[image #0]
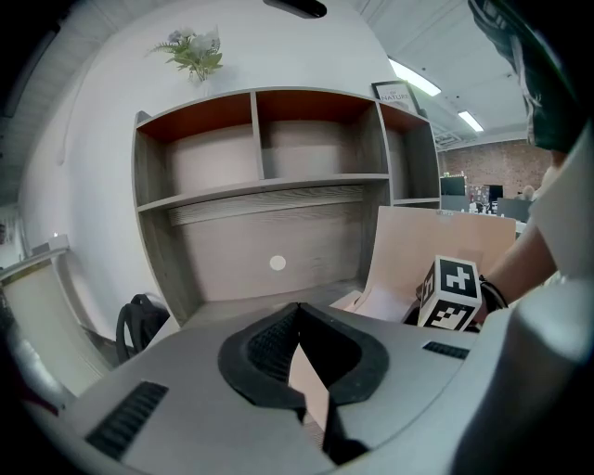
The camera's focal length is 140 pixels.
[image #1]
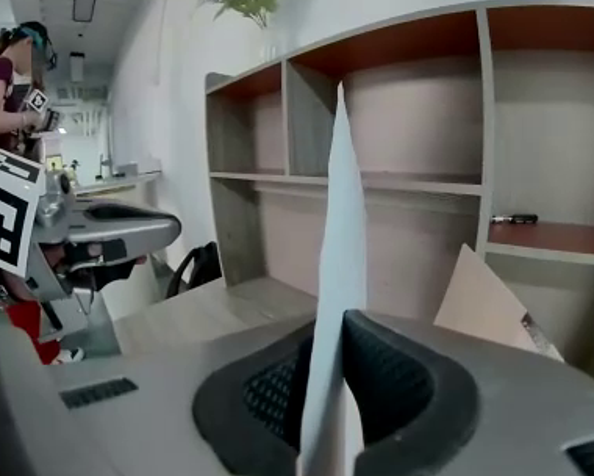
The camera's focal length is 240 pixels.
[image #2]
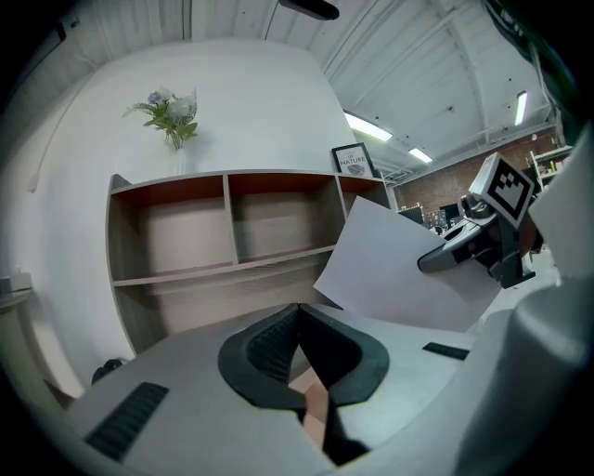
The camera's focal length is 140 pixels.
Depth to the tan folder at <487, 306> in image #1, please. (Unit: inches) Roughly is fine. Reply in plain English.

Somewhere near 8 in.

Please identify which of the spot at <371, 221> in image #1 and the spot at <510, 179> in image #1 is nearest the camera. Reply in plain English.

It looks like the spot at <510, 179> in image #1 is nearer.

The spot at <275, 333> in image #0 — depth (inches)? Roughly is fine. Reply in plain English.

Around 3 in.

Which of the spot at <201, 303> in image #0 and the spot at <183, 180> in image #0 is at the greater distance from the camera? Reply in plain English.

The spot at <201, 303> in image #0 is further away.

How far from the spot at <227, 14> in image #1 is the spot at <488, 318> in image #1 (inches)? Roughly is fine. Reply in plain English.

Roughly 42 in in a straight line.

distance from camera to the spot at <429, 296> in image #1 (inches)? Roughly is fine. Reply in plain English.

17 in or so.

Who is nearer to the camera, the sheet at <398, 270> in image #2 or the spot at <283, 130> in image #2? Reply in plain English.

The sheet at <398, 270> in image #2 is nearer the lens.

